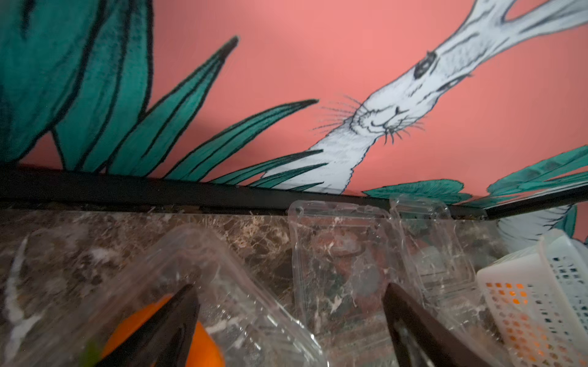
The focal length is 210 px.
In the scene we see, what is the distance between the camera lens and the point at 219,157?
0.584ft

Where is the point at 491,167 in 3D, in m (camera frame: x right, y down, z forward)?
(0.306, -0.015, 0.311)

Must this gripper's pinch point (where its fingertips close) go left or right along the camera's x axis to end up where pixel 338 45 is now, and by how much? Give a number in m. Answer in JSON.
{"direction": "right", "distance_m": 0.027}

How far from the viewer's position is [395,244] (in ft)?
0.99

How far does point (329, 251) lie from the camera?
0.24m

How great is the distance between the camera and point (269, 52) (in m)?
0.11

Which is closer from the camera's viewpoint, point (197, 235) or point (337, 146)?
point (197, 235)

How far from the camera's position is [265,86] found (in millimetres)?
127

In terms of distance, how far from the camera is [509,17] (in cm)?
11.1

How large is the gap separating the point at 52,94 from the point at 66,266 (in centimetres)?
9.6

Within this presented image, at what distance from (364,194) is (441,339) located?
0.28m

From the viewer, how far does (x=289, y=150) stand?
0.616 ft

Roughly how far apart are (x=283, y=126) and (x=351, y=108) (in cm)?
5.3

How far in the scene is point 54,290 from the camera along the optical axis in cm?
12.2

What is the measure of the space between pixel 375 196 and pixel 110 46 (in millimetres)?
350

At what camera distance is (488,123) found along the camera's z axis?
200 mm

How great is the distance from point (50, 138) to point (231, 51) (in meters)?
0.13

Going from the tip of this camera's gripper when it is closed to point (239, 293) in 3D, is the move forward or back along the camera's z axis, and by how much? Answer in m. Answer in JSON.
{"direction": "forward", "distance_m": 0.077}

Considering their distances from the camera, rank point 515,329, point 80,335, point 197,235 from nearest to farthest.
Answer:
1. point 80,335
2. point 197,235
3. point 515,329

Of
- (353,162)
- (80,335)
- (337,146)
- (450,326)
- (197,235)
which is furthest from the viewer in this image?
(450,326)

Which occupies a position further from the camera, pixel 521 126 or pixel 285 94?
pixel 521 126

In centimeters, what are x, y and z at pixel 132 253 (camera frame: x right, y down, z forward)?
(-11.1, 5.1, 14.6)

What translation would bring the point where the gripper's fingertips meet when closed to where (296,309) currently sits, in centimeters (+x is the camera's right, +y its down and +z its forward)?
(0.7, 6.5, 9.7)

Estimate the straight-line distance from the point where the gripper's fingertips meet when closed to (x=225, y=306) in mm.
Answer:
97

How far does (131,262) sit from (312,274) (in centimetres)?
15.6

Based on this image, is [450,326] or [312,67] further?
[450,326]

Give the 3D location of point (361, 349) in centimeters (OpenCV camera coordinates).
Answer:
(7.4, 16.5, 21.1)
